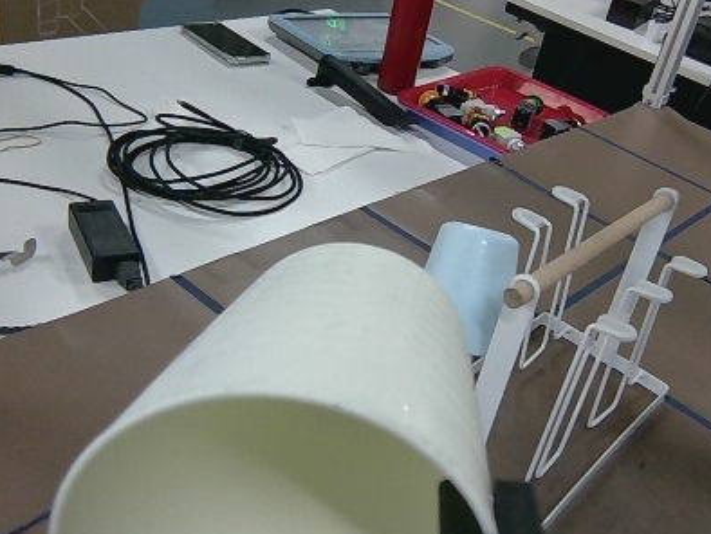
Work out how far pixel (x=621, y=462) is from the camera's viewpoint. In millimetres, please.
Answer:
Looks like 632 mm.
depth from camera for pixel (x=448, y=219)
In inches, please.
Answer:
Looks like 35 in.
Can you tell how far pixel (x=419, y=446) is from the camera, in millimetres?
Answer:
I'd say 126 mm.
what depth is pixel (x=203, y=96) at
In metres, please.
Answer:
1.21 m from the camera.
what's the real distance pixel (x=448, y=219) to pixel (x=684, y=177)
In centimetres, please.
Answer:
Just about 42 cm.
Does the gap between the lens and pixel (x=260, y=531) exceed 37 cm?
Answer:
no
